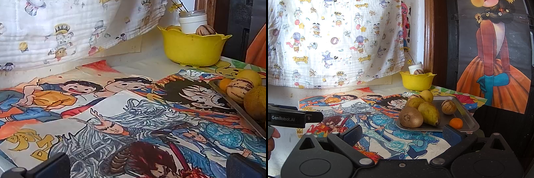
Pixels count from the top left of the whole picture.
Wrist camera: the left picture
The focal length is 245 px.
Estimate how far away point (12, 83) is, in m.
0.391
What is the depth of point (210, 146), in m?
0.280
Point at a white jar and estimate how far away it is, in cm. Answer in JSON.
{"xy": [192, 20], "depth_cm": 65.7}
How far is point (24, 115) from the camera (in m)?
0.301
